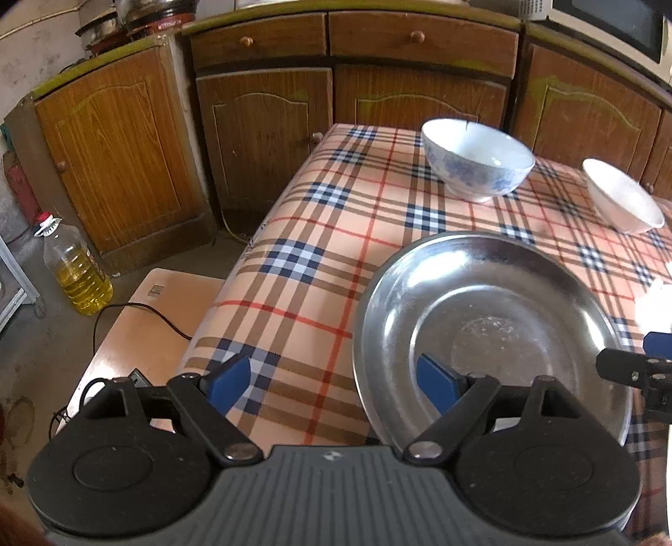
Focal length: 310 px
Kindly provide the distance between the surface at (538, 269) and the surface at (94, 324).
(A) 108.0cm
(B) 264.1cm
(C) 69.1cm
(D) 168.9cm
(A) 108.0cm
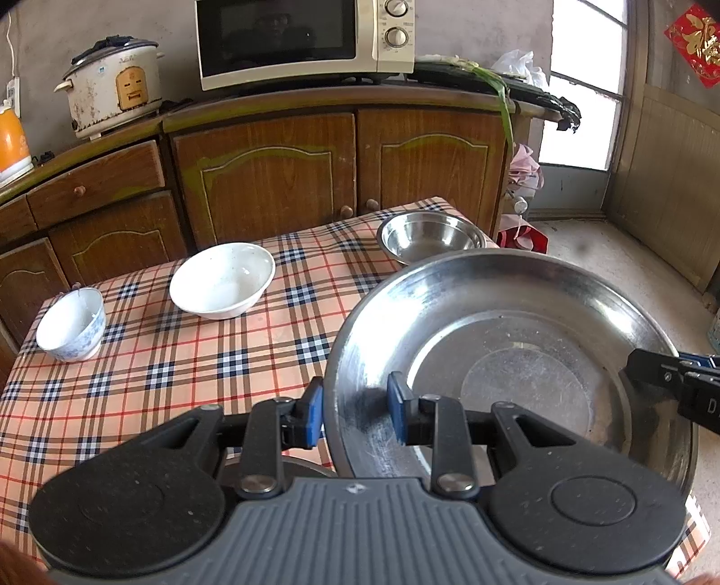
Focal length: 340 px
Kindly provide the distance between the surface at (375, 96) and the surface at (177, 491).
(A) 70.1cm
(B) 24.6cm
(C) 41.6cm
(A) 70.1cm
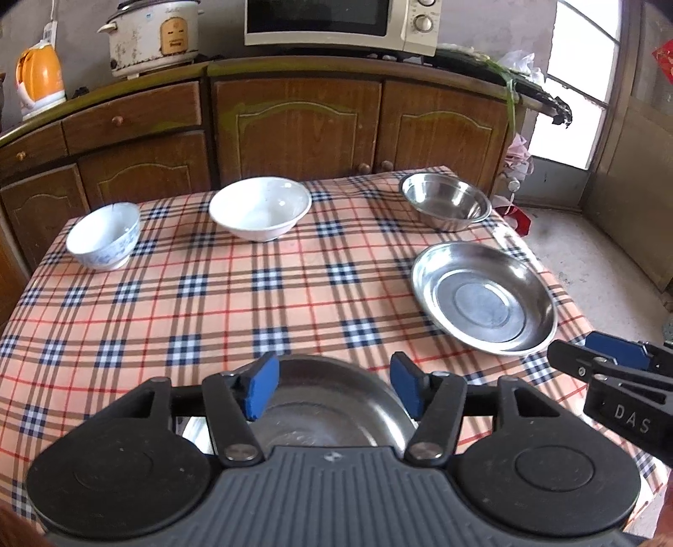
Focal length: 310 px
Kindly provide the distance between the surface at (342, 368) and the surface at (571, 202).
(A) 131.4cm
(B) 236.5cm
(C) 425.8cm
(B) 236.5cm
